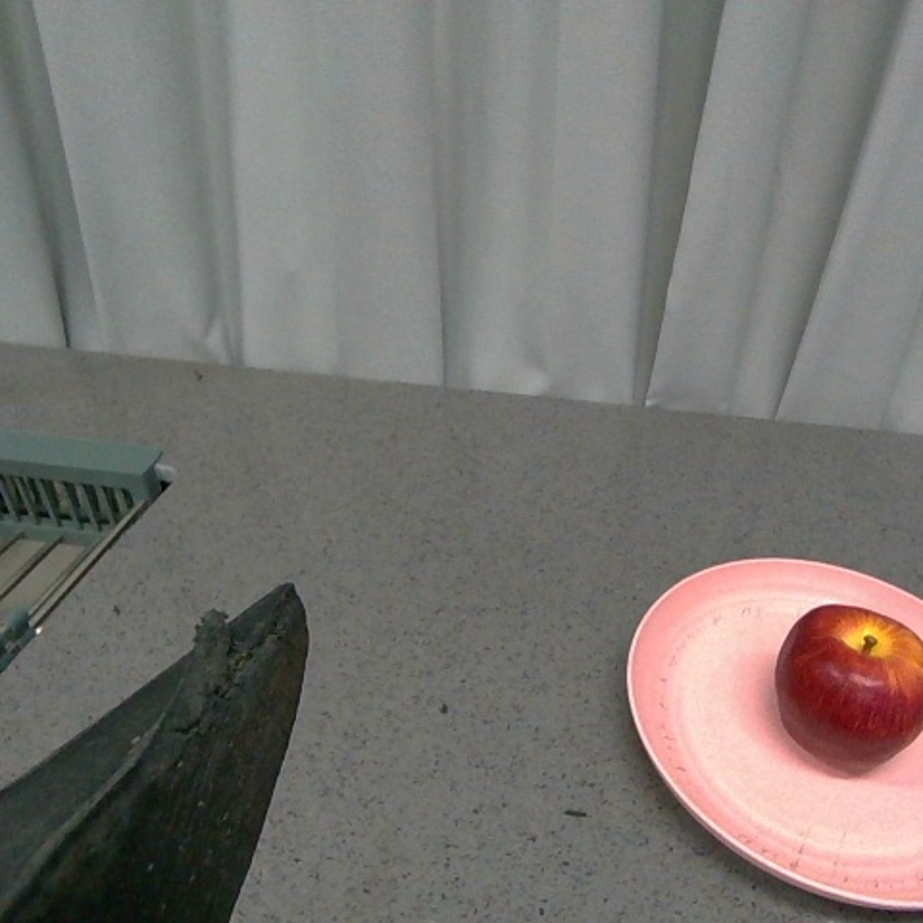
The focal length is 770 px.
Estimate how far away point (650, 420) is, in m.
0.726
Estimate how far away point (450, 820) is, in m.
0.380
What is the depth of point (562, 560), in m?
0.550
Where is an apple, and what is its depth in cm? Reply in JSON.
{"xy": [854, 672], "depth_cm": 37.8}
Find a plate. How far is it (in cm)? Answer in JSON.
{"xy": [893, 837], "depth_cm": 38.1}
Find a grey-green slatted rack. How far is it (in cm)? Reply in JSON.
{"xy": [31, 504], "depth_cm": 64.6}
